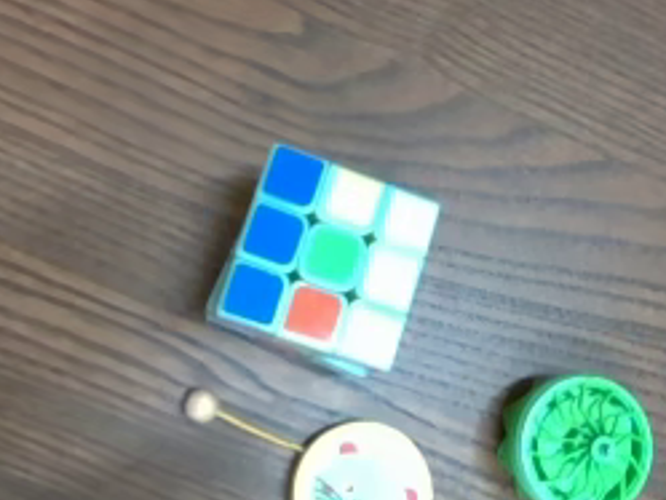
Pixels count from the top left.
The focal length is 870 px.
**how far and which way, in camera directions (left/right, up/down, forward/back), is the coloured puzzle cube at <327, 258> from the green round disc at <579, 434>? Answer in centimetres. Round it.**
Left by 9 cm, up by 6 cm, back by 5 cm

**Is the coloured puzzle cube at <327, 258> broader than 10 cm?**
No

